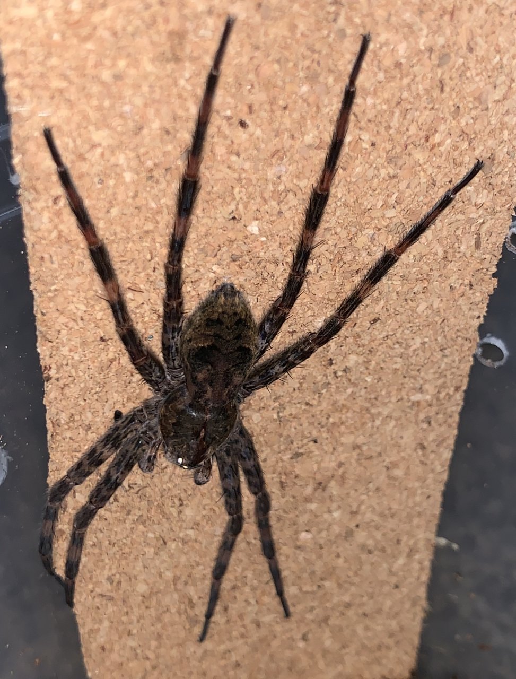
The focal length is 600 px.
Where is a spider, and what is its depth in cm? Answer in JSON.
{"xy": [210, 358], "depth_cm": 6.4}
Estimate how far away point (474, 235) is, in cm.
7.7
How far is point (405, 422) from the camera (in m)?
0.085
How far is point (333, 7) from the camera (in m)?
0.065
